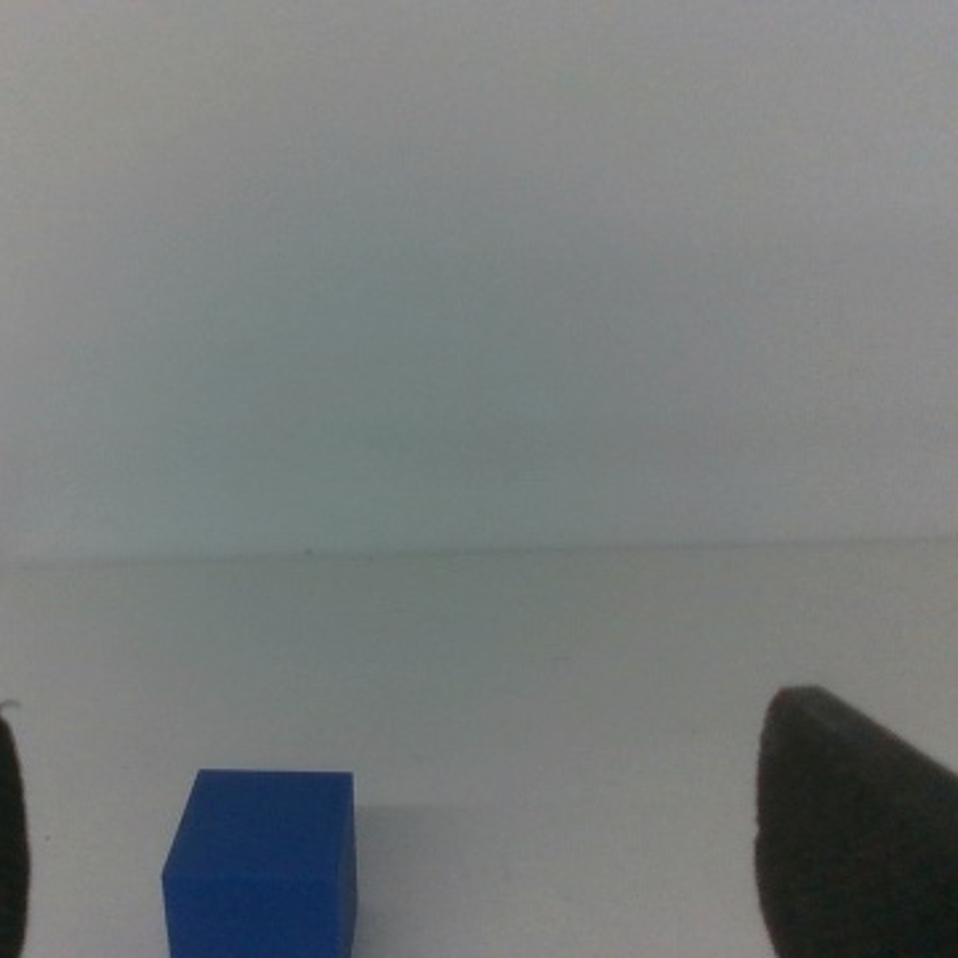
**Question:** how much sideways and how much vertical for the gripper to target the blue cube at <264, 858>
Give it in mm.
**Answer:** left 28mm / down 147mm

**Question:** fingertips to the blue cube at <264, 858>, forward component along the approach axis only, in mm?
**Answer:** ~177mm

